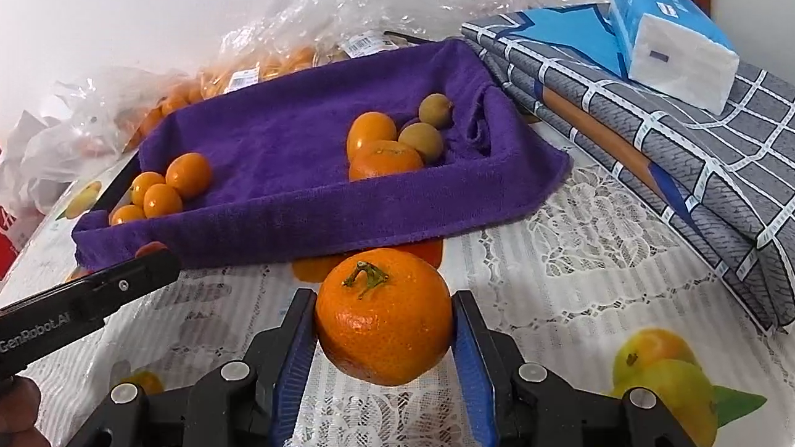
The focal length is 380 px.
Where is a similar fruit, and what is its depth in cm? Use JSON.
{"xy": [382, 307], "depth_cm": 9.8}
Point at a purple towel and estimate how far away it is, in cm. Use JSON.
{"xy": [282, 199], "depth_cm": 19.1}
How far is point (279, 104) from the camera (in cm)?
36.5
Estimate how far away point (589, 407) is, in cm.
6.6
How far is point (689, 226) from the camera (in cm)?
14.1
